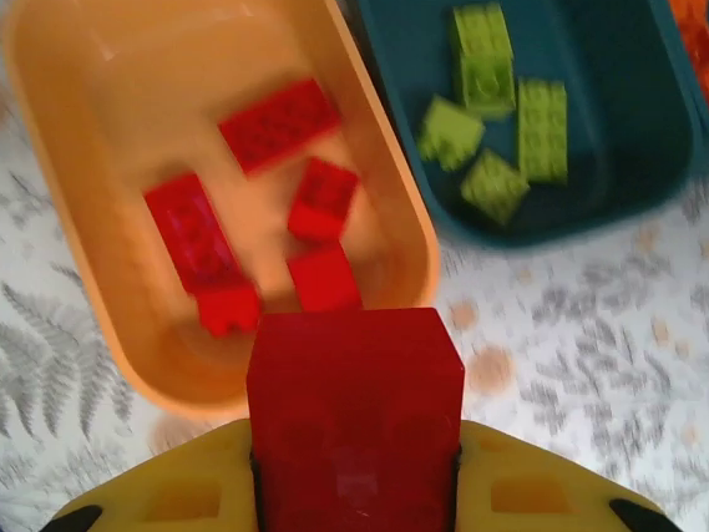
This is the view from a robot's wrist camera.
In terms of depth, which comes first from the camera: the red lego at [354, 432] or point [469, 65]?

The red lego at [354, 432].

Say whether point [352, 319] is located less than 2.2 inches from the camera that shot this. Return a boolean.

False

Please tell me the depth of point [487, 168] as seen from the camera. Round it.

12 inches.

